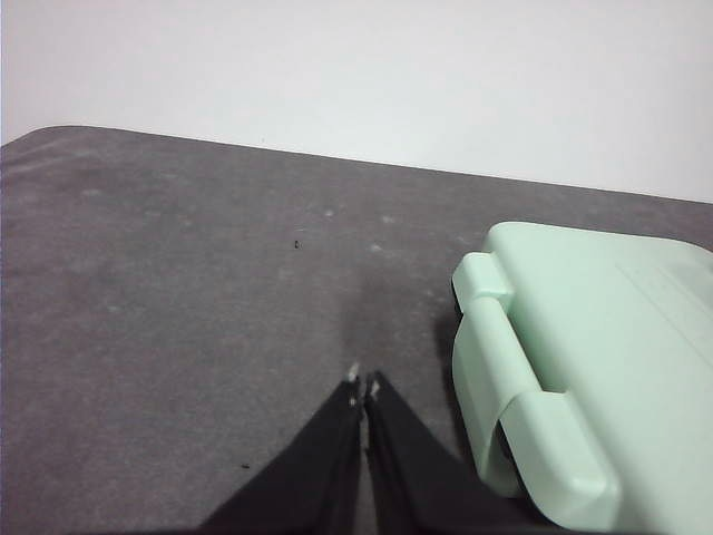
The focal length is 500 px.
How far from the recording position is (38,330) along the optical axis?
0.316 metres

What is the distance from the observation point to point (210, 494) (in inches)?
9.34

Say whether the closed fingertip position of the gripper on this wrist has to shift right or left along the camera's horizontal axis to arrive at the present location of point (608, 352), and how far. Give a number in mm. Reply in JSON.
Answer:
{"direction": "right", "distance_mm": 108}

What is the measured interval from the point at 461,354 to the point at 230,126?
516 millimetres

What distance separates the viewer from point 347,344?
13.67 inches

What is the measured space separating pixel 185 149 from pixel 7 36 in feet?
0.811

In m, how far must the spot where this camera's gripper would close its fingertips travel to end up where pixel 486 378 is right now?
0.135

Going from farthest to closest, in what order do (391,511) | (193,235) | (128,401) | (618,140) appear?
1. (618,140)
2. (193,235)
3. (128,401)
4. (391,511)

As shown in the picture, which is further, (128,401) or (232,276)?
(232,276)

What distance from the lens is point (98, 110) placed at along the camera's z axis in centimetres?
66.1

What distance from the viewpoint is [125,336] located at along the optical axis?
32.2 cm

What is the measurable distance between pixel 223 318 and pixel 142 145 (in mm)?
385

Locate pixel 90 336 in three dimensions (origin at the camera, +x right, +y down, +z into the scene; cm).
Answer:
(-17.1, 4.2, 31.8)

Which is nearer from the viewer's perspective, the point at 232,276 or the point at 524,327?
the point at 524,327

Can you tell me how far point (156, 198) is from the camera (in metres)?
0.506

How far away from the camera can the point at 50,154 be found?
1.865 feet

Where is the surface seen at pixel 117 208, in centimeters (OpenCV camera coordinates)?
(-23.1, -5.5, 47.5)

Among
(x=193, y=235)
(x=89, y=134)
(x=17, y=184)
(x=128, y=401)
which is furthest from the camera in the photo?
(x=89, y=134)

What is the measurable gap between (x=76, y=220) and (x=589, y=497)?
0.442m

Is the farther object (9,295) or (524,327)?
(9,295)

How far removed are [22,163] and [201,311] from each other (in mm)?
335

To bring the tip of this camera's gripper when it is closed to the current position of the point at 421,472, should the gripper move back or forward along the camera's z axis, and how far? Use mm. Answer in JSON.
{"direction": "back", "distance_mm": 46}

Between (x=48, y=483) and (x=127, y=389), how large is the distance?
63 millimetres

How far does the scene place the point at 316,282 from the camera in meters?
0.411

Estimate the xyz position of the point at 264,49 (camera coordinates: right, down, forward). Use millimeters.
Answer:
(-125, -272, 633)

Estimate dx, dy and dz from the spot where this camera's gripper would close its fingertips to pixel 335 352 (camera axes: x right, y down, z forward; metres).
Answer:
(-0.020, 0.027, 0.215)

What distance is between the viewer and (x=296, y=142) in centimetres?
69.4
